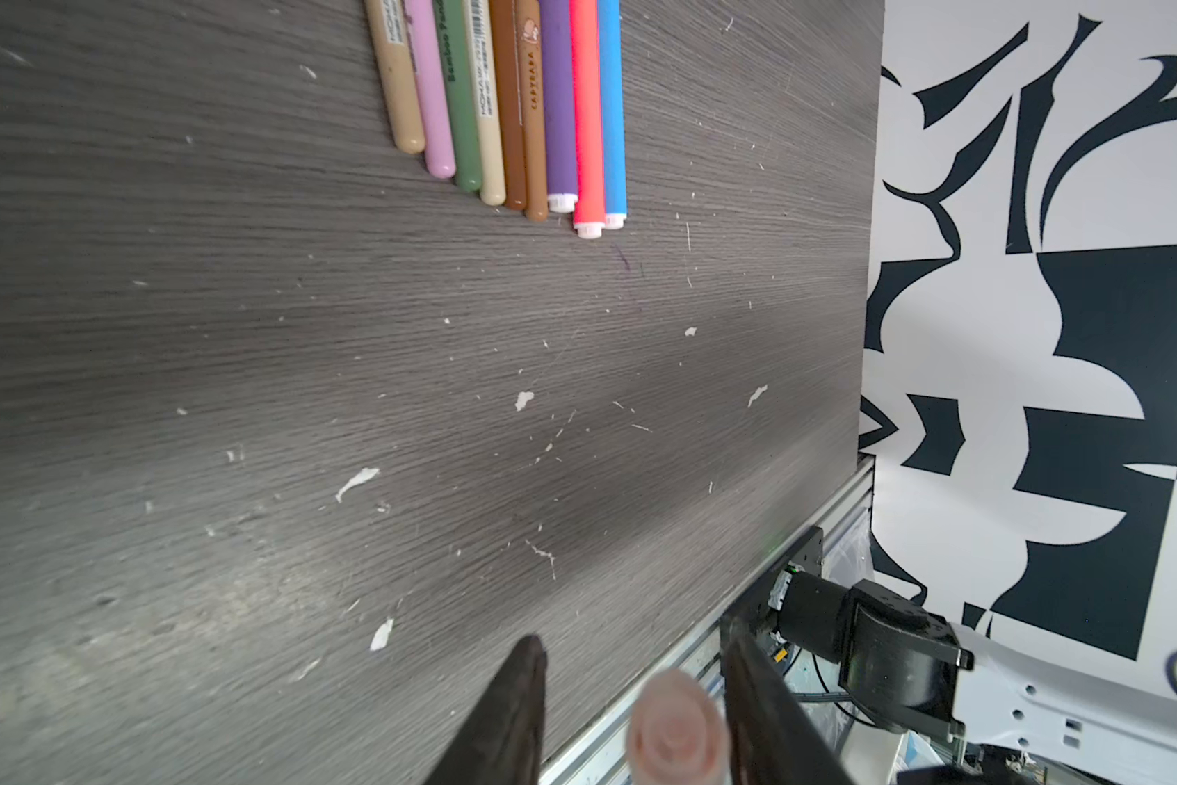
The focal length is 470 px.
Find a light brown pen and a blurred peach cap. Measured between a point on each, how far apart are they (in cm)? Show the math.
Light brown pen: pixel (535, 109), depth ~ 19.9 cm
Blurred peach cap: pixel (677, 738), depth ~ 7.8 cm
Difference across the image ~ 17.5 cm
Depth difference = 19.9 - 7.8 = 12.1 cm
Distance = sqrt(difference across the image**2 + depth difference**2) = sqrt(17.5**2 + 12.1**2) = 21.3 cm
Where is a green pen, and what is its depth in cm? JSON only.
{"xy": [462, 109], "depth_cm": 17.8}
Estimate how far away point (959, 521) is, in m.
0.622
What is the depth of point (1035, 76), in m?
0.499
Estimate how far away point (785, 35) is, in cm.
36.8
